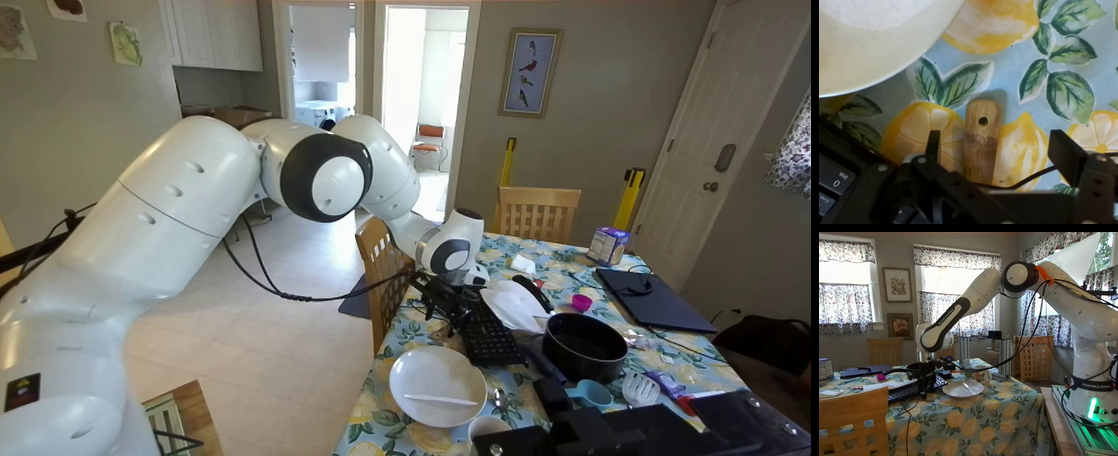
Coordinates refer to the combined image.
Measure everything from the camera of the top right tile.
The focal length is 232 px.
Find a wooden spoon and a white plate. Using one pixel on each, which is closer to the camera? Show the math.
Wooden spoon: at (981, 138), depth ≈ 18.1 cm
White plate: at (875, 59), depth ≈ 14.2 cm
Comparison: 14.2 < 18.1
Closer to the camera: white plate
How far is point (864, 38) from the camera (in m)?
0.147
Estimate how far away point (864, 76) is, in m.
0.140
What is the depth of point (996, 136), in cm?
18.1
